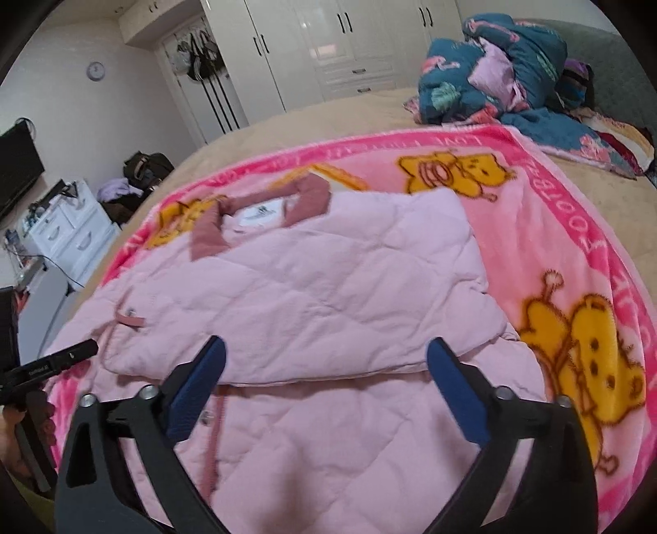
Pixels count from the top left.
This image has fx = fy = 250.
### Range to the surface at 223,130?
Maybe 2712 mm.

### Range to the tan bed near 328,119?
Maybe 901 mm.

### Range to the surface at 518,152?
Maybe 391 mm.

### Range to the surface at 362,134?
Maybe 662 mm.

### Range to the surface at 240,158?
Maybe 805 mm.

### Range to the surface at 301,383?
Maybe 181 mm.

